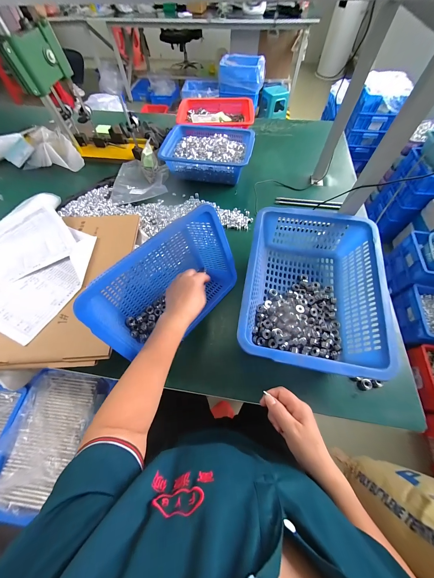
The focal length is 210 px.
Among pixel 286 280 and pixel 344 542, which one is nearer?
pixel 344 542

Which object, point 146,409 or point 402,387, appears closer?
point 146,409

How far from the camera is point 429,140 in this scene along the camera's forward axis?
1.28 meters

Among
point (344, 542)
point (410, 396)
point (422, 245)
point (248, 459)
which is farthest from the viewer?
point (422, 245)

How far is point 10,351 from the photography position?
0.40 m

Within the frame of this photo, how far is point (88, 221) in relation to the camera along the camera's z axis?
1.982 ft

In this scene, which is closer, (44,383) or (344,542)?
(344,542)

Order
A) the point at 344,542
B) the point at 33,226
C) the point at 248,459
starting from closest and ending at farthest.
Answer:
1. the point at 344,542
2. the point at 248,459
3. the point at 33,226

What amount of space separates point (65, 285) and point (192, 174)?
1.779 ft

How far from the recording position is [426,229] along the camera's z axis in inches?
52.12

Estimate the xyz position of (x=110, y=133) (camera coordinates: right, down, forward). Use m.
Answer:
(-0.442, -0.645, 0.853)

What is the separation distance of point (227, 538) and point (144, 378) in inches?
8.55

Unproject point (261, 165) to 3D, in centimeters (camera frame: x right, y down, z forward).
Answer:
(17.8, -49.6, 82.7)

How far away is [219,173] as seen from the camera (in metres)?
0.71

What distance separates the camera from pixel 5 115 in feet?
2.98

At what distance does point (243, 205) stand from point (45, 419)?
1.01 m

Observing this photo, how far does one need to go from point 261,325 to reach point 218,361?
134 millimetres

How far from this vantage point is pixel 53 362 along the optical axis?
40.1 centimetres

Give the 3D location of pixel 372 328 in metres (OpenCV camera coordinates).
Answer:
(0.295, 0.074, 0.392)

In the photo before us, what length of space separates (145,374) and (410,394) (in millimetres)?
501

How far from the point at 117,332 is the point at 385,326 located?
0.49m

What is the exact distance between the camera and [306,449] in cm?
29.7

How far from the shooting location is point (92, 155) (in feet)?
2.81
